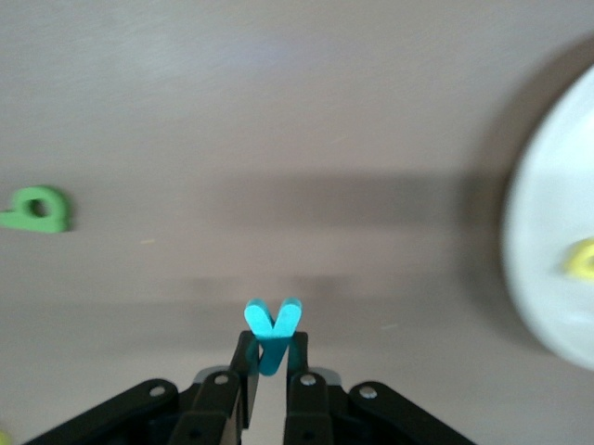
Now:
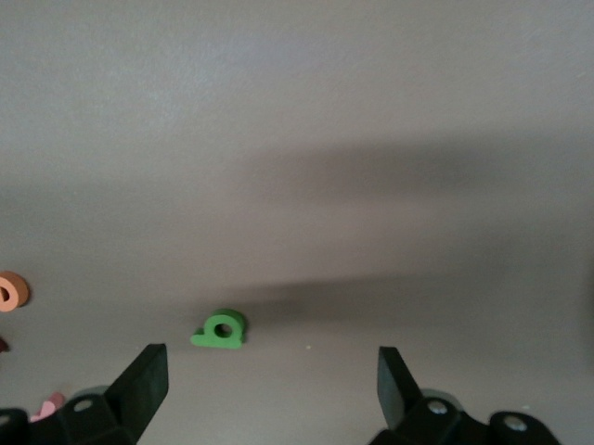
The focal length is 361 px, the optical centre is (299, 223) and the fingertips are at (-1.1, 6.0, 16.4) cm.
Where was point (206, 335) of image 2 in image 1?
[16, 212]
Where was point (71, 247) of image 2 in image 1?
out of view
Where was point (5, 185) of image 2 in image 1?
out of view
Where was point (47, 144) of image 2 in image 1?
out of view
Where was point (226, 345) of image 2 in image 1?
[37, 228]
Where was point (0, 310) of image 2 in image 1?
out of view
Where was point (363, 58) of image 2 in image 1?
out of view
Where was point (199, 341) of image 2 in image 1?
[5, 220]
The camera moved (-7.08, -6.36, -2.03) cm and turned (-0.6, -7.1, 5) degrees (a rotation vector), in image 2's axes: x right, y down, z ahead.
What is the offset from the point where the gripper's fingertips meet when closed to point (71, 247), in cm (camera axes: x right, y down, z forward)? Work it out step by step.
Match in image 1: out of view, so can't triangulate
Depth ≈ 22.1 cm
Right of the camera = (x - centre x) · depth / focal length = (71 - 299) · 22.1 / 361 = -14.0 cm
Down from the camera = (y - centre y) · depth / focal length = (247 - 223) · 22.1 / 361 = 1.5 cm
Offset = (right, down, depth) - fingertips = (-14.0, 1.5, 22.1) - (-1.1, 6.0, 16.4) = (-12.9, -4.5, 5.7) cm
Between the fingers? no
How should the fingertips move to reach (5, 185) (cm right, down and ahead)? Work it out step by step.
Match in image 1: out of view, so can't triangulate
Depth ≈ 21.2 cm
Right of the camera ≈ -17.5 cm
Down from the camera ≈ -2.3 cm
Offset = (right, down, depth) - fingertips = (-17.5, -2.3, 21.2) - (-1.1, 6.0, 16.4) = (-16.4, -8.3, 4.8) cm
Between the fingers? no
